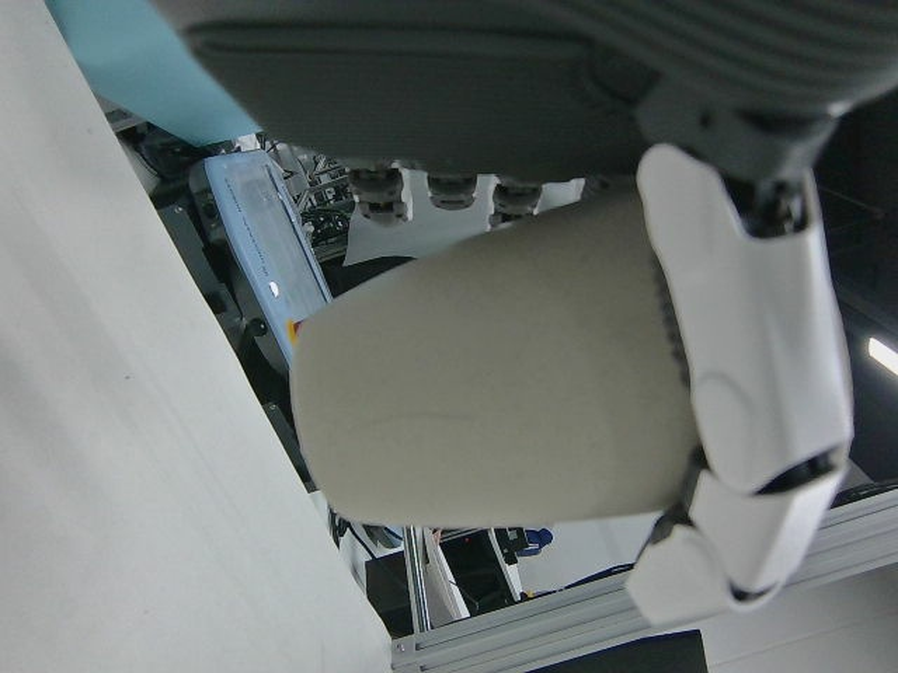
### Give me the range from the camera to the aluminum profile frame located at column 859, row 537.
approximately 59.1 cm

